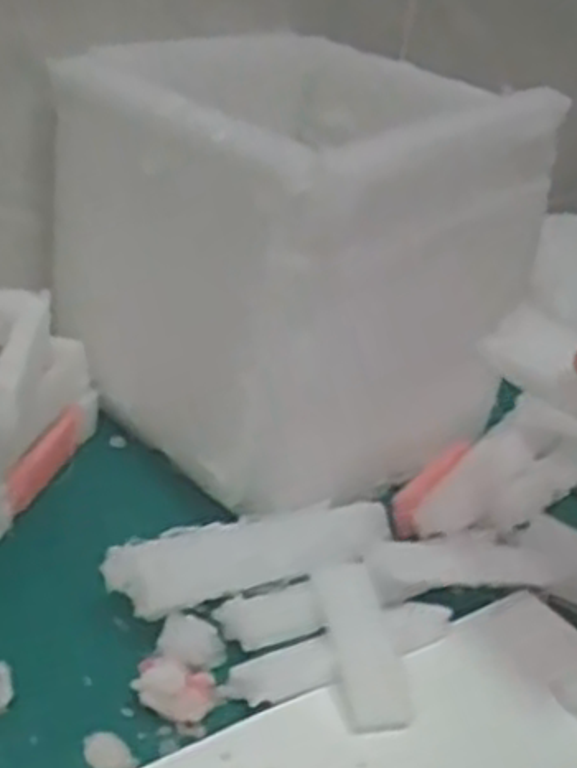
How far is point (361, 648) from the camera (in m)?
0.536
